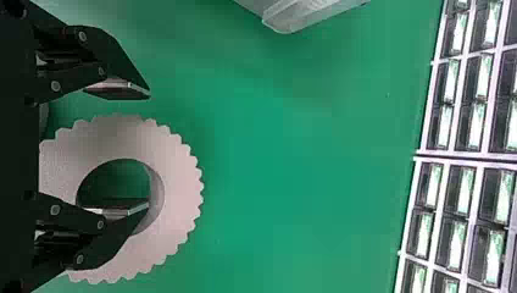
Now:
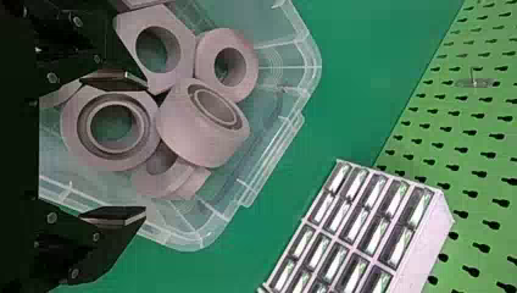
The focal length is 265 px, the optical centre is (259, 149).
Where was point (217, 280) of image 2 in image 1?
[373, 149]
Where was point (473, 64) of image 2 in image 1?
out of view
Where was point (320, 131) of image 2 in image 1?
out of view
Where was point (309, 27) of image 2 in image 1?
out of view
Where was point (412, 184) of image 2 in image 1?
out of view
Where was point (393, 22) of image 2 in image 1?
out of view
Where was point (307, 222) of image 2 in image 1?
[443, 60]
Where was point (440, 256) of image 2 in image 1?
out of view
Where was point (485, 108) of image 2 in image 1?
out of view
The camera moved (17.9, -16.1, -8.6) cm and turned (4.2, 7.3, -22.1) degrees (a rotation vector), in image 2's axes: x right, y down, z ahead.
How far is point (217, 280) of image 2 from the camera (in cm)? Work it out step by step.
Match in image 1: (373, 149)
Lens distortion: small
Without the rotation = (373, 149) rotated by (-4.2, -7.3, 22.1) degrees = (325, 203)
Disparity in x = 325 - 217 = 108 px
Pixels from centre = 325 - 259 = 66 px
Depth = (focal length × move right - pixels from centre × move ahead) / disparity = (265 × 17.9 - 66 × (-8.6)) / 108 = (4743.5 - (-567.6)) / 108 = 5311.1 / 108 = 49.2 cm
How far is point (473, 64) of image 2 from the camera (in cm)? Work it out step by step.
Match in image 1: out of view, so can't triangulate
Depth ≈ 70.7 cm
